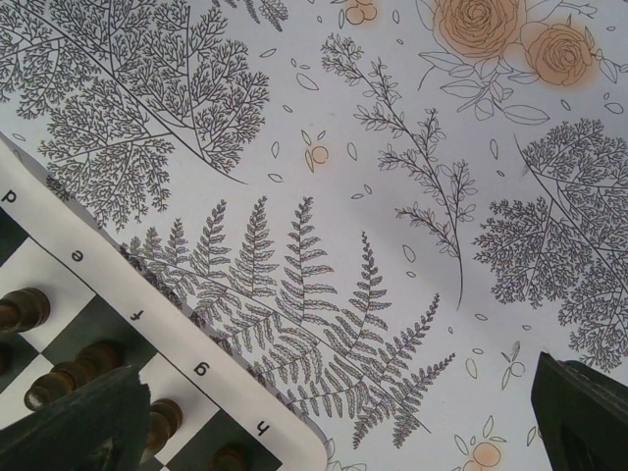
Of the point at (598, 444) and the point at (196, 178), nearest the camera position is the point at (598, 444).
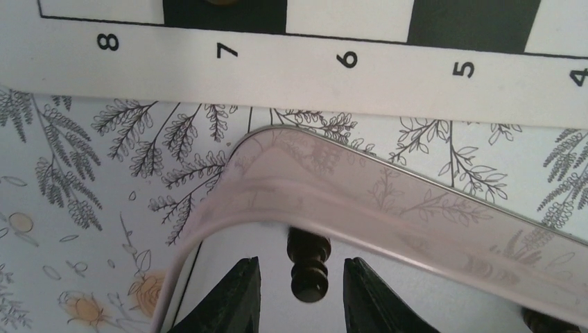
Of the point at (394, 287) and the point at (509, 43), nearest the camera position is the point at (509, 43).
